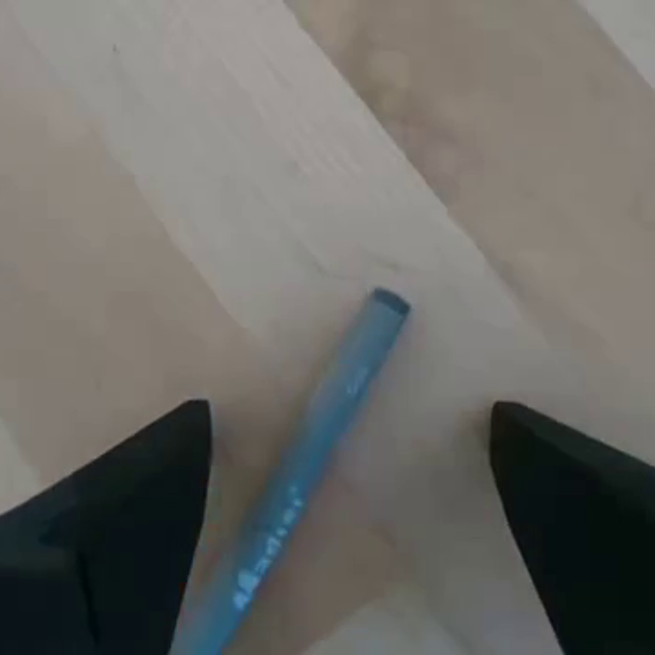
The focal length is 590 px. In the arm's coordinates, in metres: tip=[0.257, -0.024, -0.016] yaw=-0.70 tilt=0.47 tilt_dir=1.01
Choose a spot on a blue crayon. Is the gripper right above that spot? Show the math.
Blue crayon: pixel (210, 624)
Spot straight below the gripper: (364, 423)
Offset right in the picture ≈ -0.028 m
Offset up in the picture ≈ -0.035 m
Picture right, in the arm's axes = (cos(yaw), sin(yaw)) = (cos(-0.70), sin(-0.70)) = (0.765, -0.644)
Picture up, in the arm's axes = (-sin(yaw), cos(yaw)) = (0.644, 0.765)
Move = offset right · picture right + offset up · picture up = -0.028 · (0.765, -0.644) + (-0.035) · (0.644, 0.765) = (-0.044, -0.009) m
New position = tip + move = (0.257, -0.024) + (-0.044, -0.009) = (0.213, -0.033) m
Length of the move = √((-0.044)² + (-0.009)²) = 0.045 m
Lined up (within 0.02 m)? 0.045 ≥ 0.02, so no
